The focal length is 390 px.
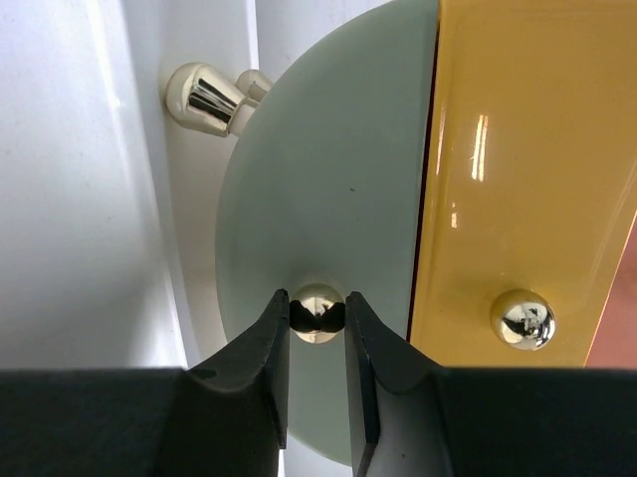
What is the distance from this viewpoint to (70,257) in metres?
0.09

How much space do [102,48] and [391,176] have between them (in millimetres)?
95

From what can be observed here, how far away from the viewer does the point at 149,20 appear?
13.3 centimetres

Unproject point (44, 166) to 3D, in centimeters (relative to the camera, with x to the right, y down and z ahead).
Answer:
(-6.1, -1.7, 8.4)

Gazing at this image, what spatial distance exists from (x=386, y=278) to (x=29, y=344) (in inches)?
4.44

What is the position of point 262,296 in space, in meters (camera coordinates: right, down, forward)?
(-0.026, 0.022, 0.161)

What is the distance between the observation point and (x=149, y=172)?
13.6 centimetres

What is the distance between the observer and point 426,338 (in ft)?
0.53

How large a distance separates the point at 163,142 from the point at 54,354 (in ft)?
0.28

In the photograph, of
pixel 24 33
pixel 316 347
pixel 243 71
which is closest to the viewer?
pixel 24 33

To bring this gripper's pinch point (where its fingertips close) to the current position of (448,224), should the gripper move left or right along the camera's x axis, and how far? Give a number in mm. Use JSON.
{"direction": "right", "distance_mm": 47}

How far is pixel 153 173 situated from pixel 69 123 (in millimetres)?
46

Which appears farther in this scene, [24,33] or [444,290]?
[444,290]

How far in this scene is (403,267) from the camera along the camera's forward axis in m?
0.15

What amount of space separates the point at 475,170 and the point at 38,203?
0.409 feet

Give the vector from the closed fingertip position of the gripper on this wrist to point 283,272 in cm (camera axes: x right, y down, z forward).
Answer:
(-1.4, -1.0, 0.7)

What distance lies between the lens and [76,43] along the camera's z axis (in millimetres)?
95

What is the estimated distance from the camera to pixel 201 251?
19.1 centimetres

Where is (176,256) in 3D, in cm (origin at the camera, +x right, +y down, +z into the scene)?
(-6.1, 0.6, 16.0)

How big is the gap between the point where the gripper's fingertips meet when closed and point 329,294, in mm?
5

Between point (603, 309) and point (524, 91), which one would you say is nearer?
point (524, 91)

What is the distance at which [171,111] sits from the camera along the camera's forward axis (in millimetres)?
149

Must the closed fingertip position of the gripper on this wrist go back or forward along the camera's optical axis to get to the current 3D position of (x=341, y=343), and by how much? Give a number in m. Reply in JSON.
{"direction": "forward", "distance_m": 0.020}

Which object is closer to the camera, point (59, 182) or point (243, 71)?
point (59, 182)

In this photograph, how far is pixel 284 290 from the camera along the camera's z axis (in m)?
0.14

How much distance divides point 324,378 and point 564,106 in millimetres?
141

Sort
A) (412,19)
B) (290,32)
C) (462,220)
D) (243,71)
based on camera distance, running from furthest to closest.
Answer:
1. (290,32)
2. (243,71)
3. (462,220)
4. (412,19)
